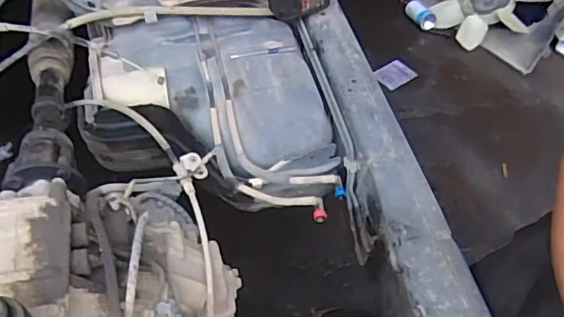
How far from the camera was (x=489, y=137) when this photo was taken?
178.0cm

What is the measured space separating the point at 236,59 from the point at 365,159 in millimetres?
333

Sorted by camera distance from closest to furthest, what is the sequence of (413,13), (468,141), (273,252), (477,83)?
(273,252)
(468,141)
(477,83)
(413,13)

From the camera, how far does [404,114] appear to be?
181.2 cm

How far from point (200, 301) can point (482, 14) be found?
1895mm

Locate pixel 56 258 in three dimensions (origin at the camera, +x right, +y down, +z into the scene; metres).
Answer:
(-0.243, 0.109, 0.567)

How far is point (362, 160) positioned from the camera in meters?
0.911

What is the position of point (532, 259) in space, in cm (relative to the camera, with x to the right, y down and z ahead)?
(32.7, 13.2, 68.1)

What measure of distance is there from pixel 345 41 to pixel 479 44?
1.208 meters

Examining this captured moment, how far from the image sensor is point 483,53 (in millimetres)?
2086

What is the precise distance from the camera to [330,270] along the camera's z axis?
4.477 ft

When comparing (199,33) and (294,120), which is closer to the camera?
(294,120)

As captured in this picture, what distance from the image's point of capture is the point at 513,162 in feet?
5.572

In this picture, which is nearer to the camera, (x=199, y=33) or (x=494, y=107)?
(x=199, y=33)

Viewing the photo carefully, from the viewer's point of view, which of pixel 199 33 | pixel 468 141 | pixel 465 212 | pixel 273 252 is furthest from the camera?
pixel 468 141

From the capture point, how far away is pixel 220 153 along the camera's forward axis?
3.031 ft

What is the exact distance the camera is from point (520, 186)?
1637 millimetres

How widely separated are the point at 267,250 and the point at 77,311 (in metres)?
0.816

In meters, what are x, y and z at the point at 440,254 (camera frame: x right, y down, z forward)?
(0.235, 0.144, 0.775)

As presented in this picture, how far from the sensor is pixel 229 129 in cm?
95.0

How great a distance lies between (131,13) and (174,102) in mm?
213

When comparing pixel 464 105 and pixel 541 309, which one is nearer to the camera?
pixel 541 309

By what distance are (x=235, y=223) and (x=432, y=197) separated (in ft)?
2.048
